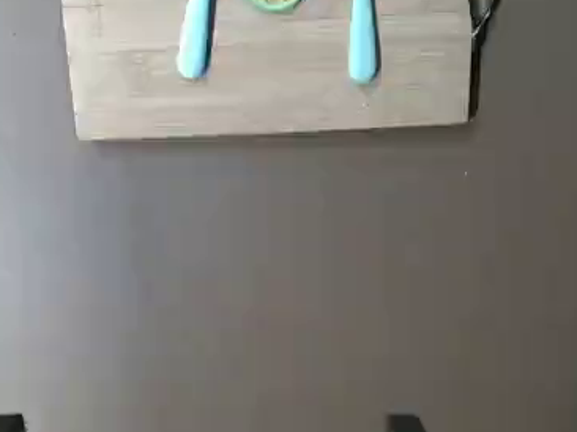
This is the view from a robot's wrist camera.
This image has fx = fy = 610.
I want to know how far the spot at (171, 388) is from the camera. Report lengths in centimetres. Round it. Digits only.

59

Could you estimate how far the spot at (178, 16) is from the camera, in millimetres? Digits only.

497

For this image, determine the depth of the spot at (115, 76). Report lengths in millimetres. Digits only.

507

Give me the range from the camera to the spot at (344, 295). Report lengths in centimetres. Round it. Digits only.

58

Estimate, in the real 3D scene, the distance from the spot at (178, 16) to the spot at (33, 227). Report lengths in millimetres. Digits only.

230

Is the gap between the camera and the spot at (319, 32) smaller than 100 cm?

yes

